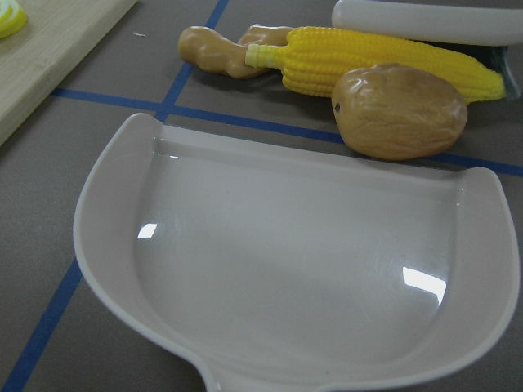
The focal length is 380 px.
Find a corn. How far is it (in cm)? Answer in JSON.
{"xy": [316, 56], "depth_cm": 27.6}
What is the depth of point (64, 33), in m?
0.332
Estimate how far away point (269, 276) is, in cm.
21.9
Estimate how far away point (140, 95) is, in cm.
31.1
